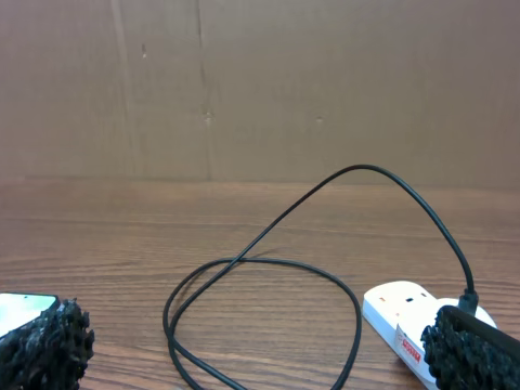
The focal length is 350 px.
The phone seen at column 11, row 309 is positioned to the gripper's left.
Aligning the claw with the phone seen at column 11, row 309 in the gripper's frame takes 0.255 m to the left and 0.179 m down.
